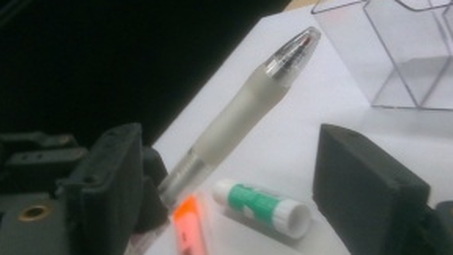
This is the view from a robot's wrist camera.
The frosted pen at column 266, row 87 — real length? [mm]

About 80 mm, I think.

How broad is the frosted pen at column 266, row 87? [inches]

It's about 0.4 in across.

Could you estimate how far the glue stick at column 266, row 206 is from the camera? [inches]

Around 10.0 in.

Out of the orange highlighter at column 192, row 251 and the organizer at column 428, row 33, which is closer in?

I'd say the organizer.

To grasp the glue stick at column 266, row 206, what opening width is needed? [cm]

I'd estimate 2.3 cm.

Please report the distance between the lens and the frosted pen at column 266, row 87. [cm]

Approximately 10.3 cm.

